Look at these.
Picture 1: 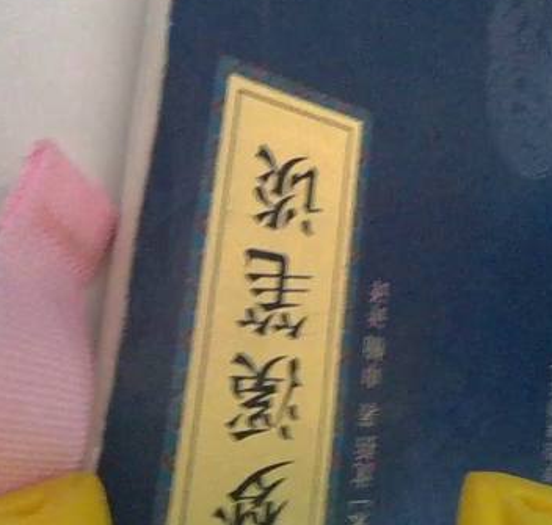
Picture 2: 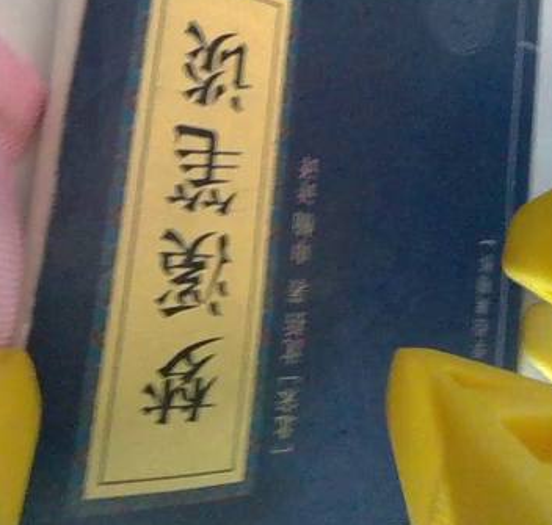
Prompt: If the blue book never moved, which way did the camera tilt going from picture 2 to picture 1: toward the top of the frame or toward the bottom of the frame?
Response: toward the top of the frame

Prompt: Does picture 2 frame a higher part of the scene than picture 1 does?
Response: no

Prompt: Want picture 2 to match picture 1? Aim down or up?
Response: up

